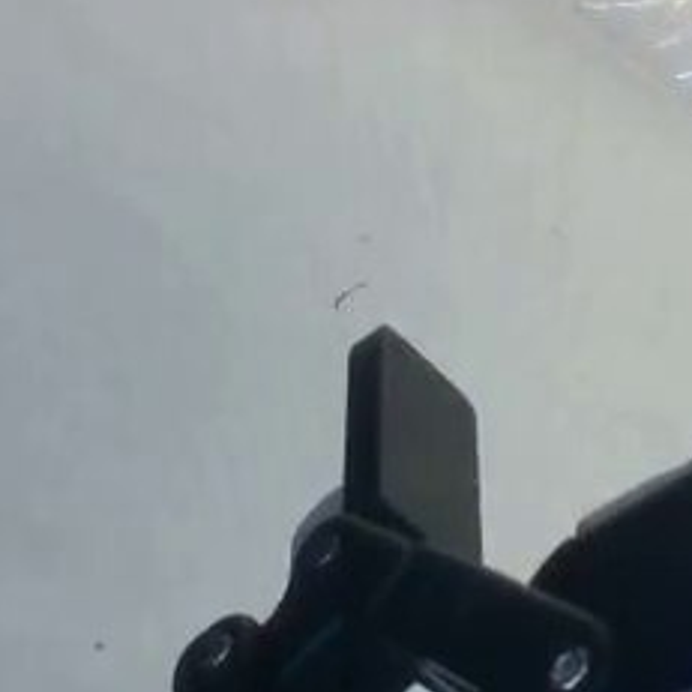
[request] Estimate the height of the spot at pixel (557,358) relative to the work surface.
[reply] 0mm
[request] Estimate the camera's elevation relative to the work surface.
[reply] 524mm
